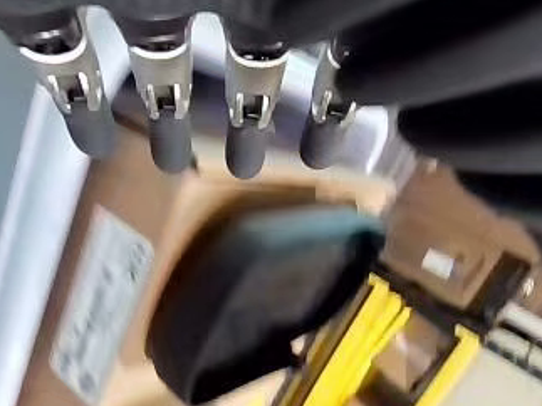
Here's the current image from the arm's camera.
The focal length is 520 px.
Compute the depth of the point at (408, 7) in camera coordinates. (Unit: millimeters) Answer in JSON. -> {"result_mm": 70}
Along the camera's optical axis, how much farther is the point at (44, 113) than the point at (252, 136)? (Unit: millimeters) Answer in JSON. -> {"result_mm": 119}
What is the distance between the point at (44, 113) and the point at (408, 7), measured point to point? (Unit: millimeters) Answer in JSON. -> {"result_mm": 252}
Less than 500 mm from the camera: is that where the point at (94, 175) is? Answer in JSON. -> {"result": true}
